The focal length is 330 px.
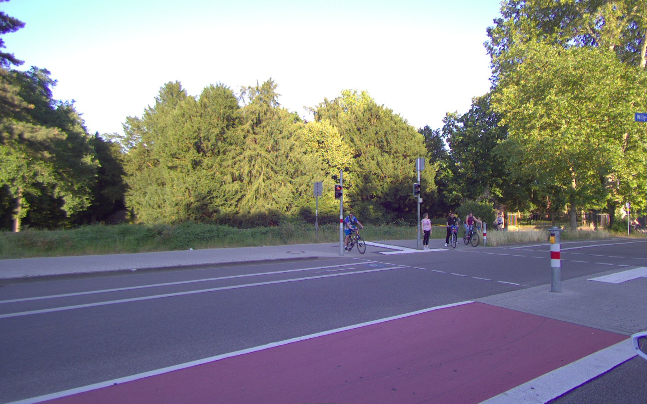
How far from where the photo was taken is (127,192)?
137 feet

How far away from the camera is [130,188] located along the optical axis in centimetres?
3909

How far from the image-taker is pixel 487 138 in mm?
46178

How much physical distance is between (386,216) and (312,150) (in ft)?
39.7

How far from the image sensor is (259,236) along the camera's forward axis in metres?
17.6

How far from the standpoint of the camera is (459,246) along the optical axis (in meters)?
16.4

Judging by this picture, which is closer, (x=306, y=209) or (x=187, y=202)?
(x=187, y=202)

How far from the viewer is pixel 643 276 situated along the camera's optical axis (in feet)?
26.0

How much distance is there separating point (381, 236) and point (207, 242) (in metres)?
10.8

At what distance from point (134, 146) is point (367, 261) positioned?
146ft

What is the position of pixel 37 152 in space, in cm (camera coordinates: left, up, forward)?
(2476, 429, 2850)

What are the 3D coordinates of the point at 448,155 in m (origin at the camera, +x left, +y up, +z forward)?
(-18.54, 7.21, 50.23)

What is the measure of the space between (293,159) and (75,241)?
23.2 m

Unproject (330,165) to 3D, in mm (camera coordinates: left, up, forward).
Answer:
(-477, 4341, 38762)

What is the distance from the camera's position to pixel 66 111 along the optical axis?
3598 cm

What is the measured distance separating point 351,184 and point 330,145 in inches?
201

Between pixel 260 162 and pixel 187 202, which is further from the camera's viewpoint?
pixel 260 162

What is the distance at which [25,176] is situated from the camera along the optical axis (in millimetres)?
33837

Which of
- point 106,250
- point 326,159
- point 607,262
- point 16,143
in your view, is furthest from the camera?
point 326,159

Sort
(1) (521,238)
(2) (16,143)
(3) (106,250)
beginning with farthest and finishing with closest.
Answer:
(2) (16,143), (1) (521,238), (3) (106,250)

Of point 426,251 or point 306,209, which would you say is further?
point 306,209

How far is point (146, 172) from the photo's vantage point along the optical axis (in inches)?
1520

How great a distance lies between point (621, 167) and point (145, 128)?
47.8 m
